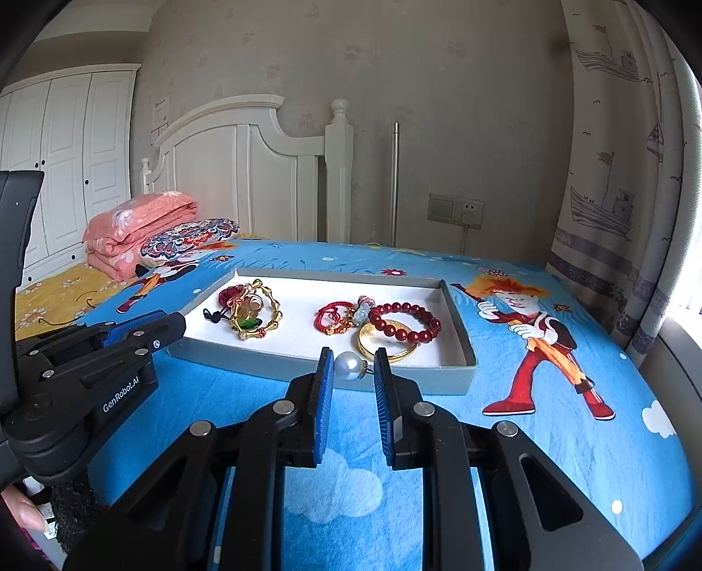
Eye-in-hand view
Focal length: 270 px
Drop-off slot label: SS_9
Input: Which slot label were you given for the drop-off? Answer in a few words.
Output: SS_9
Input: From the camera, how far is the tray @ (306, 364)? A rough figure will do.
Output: 20cm.
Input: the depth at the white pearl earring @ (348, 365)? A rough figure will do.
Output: 12cm.
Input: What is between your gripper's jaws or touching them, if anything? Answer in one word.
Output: Pearl
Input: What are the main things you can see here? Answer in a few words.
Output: Bed, headboard, wardrobe, curtain, jewellery in a tray
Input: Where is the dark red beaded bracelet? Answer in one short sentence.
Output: The dark red beaded bracelet is in the shallow tray on the bed.
